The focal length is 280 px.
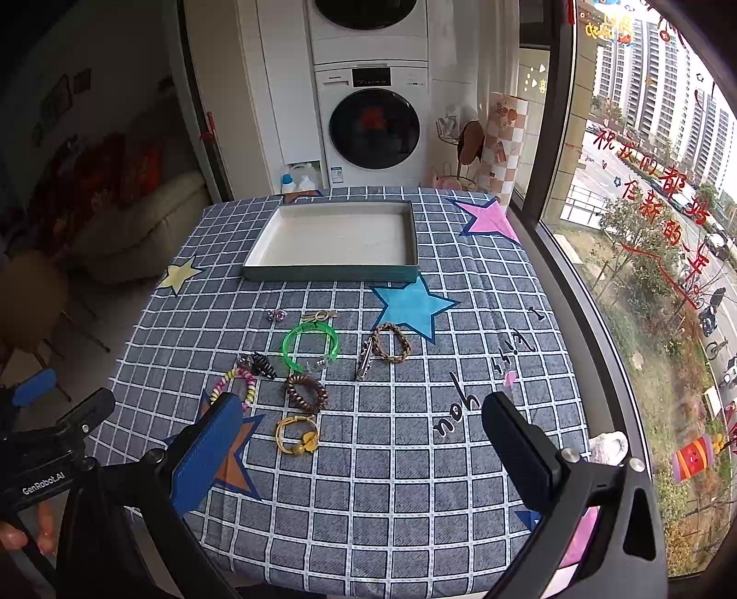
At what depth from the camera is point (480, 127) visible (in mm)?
1026

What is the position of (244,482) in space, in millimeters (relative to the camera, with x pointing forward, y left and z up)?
(268, 135, -194)

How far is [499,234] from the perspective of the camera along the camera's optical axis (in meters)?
0.52

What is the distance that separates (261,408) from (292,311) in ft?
0.52

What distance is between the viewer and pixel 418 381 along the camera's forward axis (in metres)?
0.34

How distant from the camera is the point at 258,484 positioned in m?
0.27

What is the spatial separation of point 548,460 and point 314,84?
1.69 m

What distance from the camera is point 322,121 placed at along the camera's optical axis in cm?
130.0

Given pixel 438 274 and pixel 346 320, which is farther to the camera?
pixel 438 274

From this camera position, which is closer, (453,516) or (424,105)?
(453,516)

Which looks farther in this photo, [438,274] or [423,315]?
[438,274]

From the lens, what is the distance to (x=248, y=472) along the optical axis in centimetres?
27.5

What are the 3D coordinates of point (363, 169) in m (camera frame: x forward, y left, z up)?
(1.528, -0.013, 0.858)

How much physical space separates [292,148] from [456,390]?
164.3 centimetres

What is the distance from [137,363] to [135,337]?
0.07 metres

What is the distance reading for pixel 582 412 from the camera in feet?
0.92

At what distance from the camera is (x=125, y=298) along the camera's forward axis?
131.6 cm

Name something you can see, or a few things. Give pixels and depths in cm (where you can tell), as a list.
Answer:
- empty tray (332, 272): 44.2 cm
- green bangle (311, 346)
